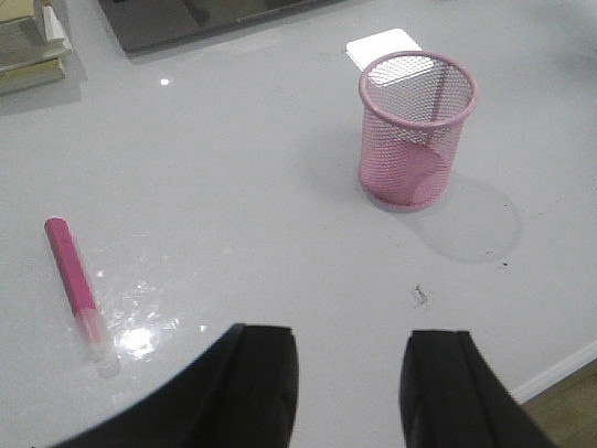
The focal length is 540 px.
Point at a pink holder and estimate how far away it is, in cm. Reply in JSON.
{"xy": [417, 94], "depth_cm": 45.0}
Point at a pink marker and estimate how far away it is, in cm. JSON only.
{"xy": [86, 315], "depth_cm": 38.6}
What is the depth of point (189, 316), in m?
0.398
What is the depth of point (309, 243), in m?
0.439
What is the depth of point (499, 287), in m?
0.420
